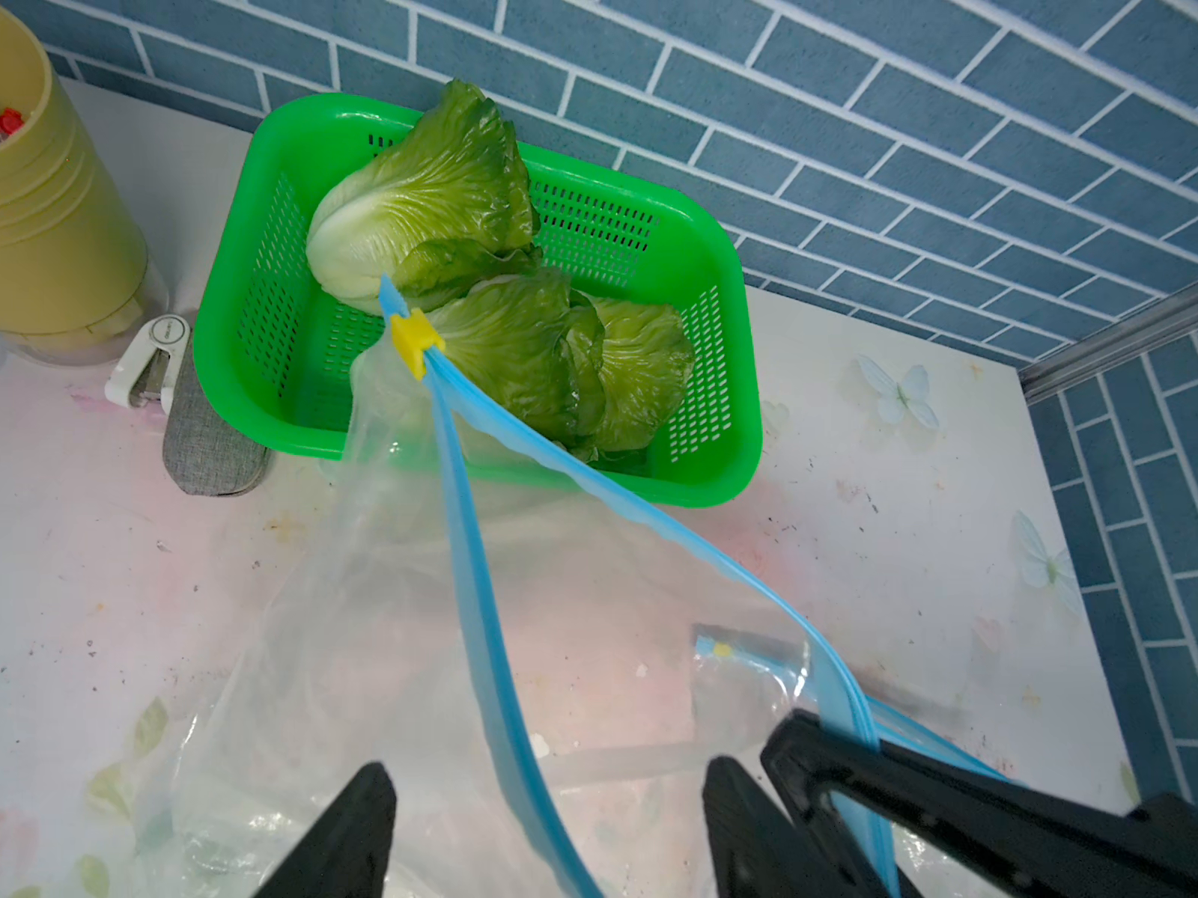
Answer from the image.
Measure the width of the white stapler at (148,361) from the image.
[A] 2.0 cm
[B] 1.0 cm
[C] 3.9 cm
C
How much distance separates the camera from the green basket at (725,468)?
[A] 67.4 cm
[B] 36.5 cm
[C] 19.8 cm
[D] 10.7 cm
B
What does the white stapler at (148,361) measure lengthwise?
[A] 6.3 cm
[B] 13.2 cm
A
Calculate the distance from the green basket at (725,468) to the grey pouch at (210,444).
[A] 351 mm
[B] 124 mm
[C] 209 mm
A
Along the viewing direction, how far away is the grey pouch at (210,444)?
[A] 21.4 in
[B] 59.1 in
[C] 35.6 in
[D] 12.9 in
D
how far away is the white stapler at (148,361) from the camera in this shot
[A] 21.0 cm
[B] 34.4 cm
B
